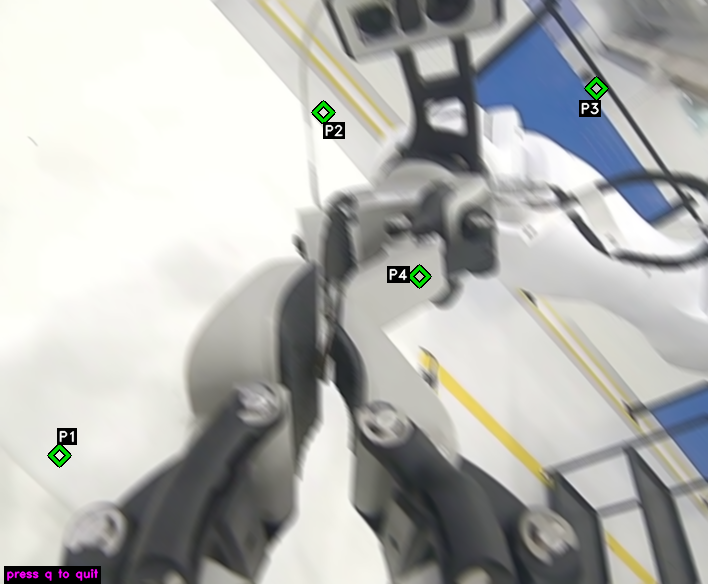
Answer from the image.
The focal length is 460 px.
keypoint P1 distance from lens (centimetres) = 20
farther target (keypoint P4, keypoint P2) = keypoint P2
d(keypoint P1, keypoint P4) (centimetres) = 19
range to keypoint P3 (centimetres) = 287
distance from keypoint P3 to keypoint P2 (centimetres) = 170
